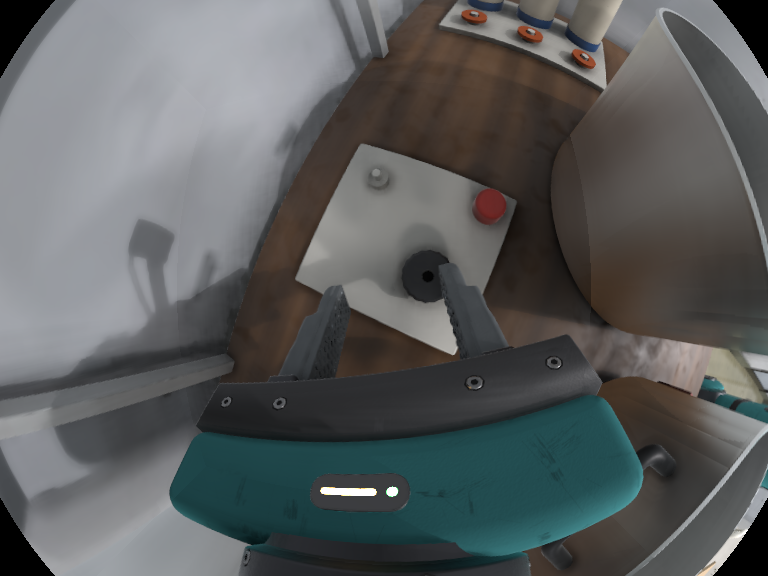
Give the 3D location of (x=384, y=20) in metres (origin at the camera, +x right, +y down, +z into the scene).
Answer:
(0.001, -0.383, 0.238)

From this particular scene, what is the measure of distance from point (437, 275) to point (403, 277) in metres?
0.024

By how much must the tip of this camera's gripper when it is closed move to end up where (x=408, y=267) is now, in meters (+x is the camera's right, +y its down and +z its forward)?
(0.012, -0.015, 0.034)

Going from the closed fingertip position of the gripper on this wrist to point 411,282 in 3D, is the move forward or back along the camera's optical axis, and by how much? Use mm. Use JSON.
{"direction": "forward", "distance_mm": 33}

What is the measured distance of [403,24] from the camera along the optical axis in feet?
0.754

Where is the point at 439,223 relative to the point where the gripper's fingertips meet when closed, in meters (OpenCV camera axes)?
(0.039, -0.053, 0.052)

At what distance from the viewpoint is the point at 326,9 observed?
15.4 centimetres

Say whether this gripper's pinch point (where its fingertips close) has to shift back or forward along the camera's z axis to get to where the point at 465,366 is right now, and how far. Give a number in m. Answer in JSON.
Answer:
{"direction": "back", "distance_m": 0.092}

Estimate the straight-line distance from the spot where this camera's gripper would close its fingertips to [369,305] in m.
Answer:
0.062

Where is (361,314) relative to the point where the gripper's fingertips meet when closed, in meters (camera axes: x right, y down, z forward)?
(-0.024, 0.022, 0.069)

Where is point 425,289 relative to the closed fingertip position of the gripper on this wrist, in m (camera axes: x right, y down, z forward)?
(0.024, 0.000, 0.032)

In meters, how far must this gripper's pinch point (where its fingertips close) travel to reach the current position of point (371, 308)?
0.062

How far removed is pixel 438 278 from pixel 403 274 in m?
0.025

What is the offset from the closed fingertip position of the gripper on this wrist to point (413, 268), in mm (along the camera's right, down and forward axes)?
(16, -15, 34)

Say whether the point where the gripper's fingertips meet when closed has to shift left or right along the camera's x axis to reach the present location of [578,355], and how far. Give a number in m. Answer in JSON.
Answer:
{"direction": "right", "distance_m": 0.043}

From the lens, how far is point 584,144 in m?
0.130

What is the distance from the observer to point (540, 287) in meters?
0.198

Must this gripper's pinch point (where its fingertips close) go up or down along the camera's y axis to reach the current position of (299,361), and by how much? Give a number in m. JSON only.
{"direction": "down", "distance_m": 0.028}

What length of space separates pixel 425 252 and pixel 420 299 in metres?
0.034

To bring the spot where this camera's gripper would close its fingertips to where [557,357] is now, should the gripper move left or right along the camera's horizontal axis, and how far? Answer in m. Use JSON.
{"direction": "right", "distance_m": 0.038}
